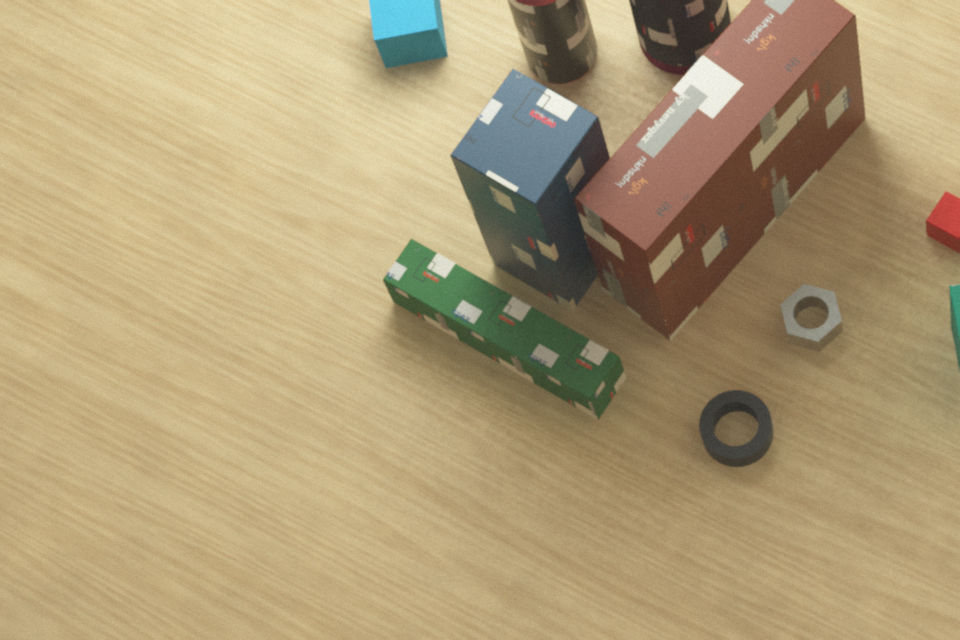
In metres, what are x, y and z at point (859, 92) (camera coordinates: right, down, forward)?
(0.266, -0.160, 2.176)

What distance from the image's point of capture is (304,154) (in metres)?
2.283

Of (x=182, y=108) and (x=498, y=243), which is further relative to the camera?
(x=182, y=108)

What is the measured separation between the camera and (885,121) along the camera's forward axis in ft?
7.285

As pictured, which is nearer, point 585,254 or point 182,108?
point 585,254

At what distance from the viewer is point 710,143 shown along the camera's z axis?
2.054 meters

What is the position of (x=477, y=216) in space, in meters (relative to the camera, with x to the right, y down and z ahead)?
(-0.002, -0.071, 2.141)

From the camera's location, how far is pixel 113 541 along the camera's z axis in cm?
219.5

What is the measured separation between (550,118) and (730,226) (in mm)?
167

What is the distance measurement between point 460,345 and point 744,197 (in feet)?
0.776

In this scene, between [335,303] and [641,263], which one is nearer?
[641,263]

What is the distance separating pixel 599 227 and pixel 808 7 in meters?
0.204

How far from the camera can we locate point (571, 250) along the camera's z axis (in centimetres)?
213.4

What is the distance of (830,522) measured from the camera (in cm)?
211.8

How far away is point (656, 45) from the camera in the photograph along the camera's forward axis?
7.297ft

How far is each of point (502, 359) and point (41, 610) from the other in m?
0.370

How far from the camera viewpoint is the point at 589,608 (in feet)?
6.965
